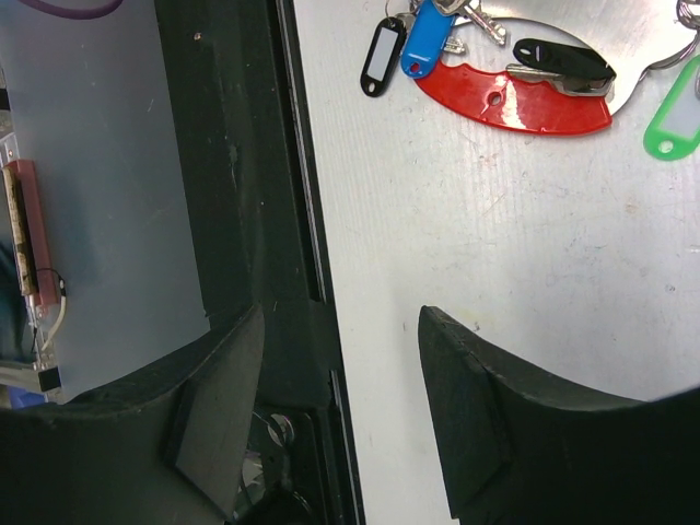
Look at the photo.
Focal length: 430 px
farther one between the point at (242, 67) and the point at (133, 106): point at (133, 106)
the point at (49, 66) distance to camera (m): 0.529
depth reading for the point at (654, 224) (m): 0.209
